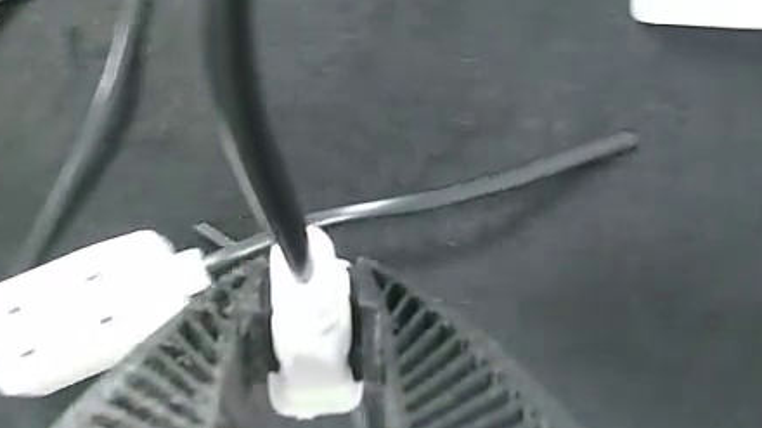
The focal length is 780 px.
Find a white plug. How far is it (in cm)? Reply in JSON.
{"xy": [310, 333], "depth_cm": 11.9}
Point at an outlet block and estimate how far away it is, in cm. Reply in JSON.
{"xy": [85, 311], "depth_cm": 19.9}
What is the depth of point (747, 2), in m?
0.22
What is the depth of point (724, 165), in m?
0.22
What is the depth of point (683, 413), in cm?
20.0
